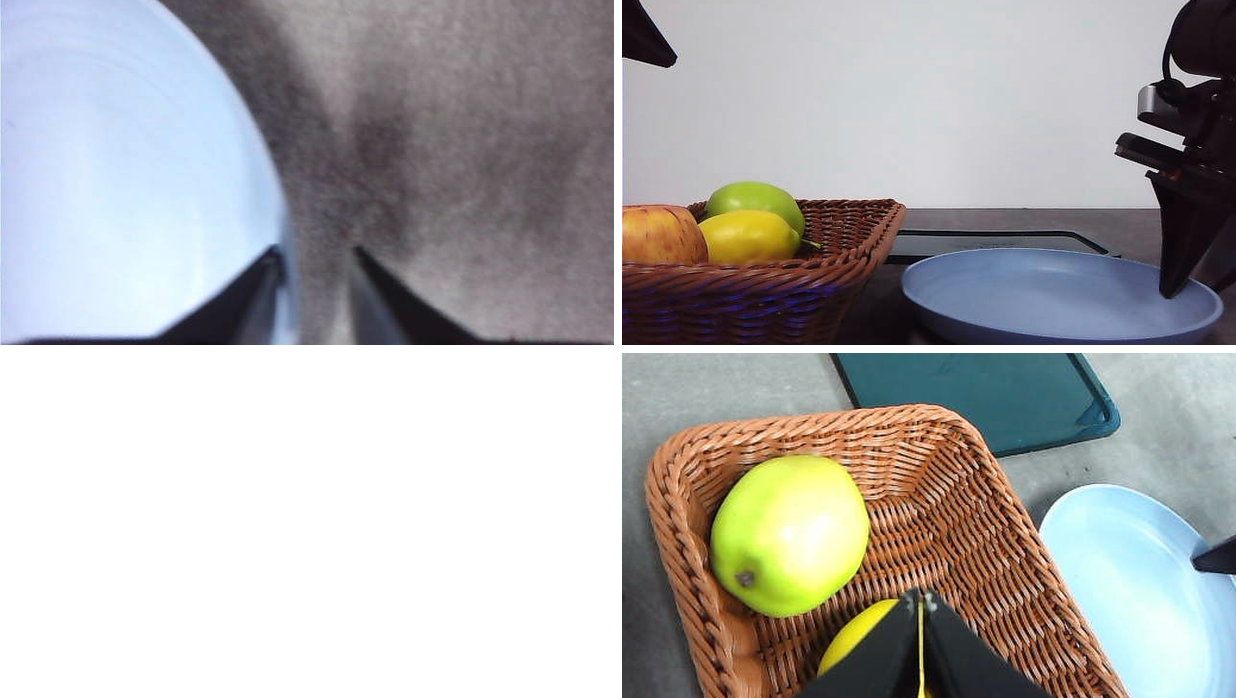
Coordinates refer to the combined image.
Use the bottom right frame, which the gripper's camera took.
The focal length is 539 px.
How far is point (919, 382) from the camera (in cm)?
43.8
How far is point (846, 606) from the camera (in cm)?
30.4
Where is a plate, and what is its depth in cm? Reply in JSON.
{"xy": [1127, 606], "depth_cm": 41.3}
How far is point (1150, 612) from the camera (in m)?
0.420
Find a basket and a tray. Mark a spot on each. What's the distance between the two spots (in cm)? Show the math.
Basket: at (948, 439), depth: about 34.6 cm
Tray: at (966, 368), depth: about 47.2 cm
Difference in the image plane: about 7.9 cm
Depth difference = 47.2 - 34.6 = 12.6 cm
Straight-line distance = sqrt(difference in the image plane^2 + depth difference^2) = sqrt(7.9^2 + 12.6^2) = 14.9 cm
